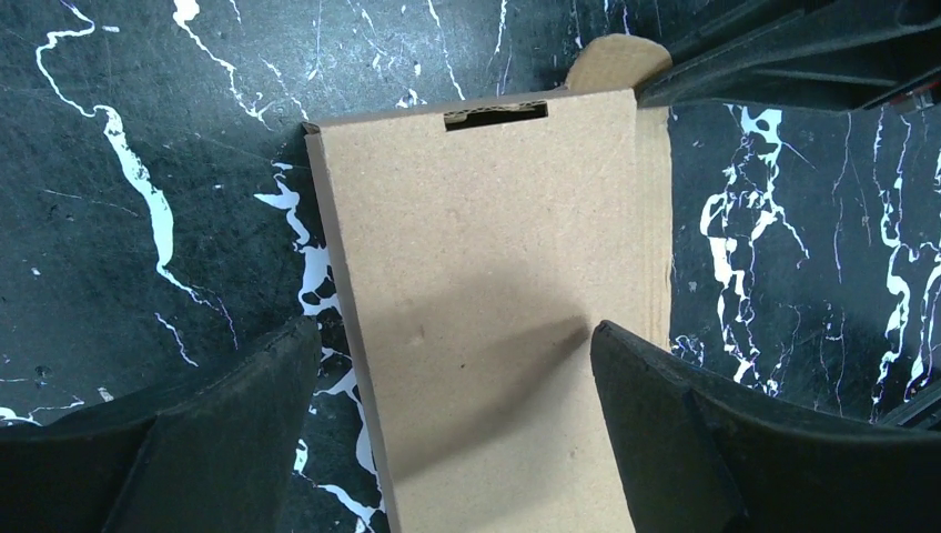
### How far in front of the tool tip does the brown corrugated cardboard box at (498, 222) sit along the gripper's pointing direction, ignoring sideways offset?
About 1.2 cm

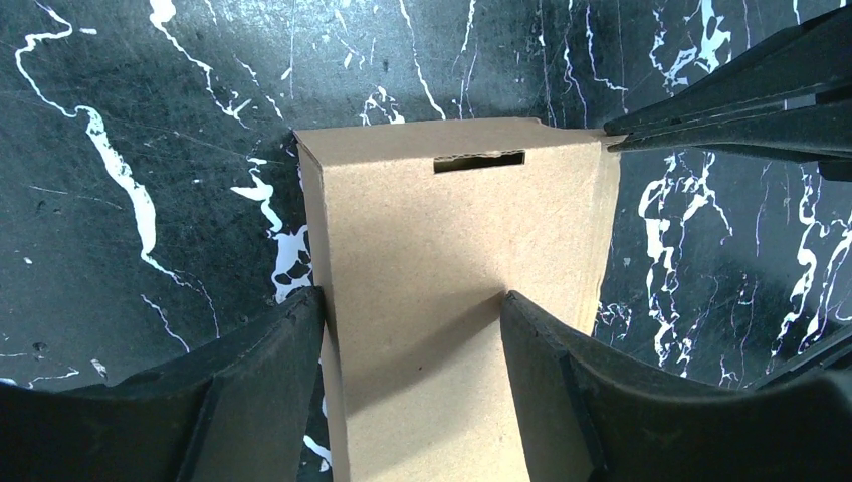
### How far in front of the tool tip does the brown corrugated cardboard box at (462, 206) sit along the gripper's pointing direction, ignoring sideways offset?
About 0.8 cm

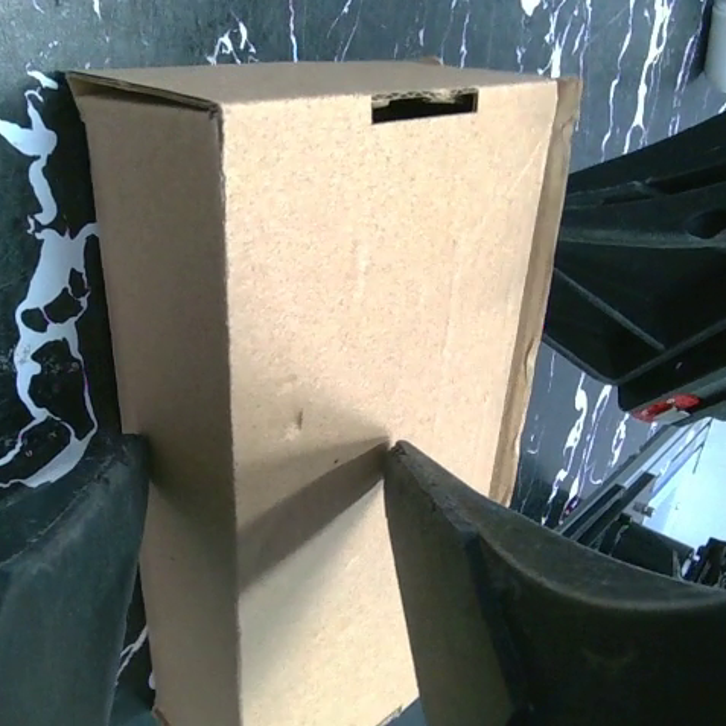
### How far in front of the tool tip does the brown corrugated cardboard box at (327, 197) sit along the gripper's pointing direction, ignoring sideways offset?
About 1.0 cm

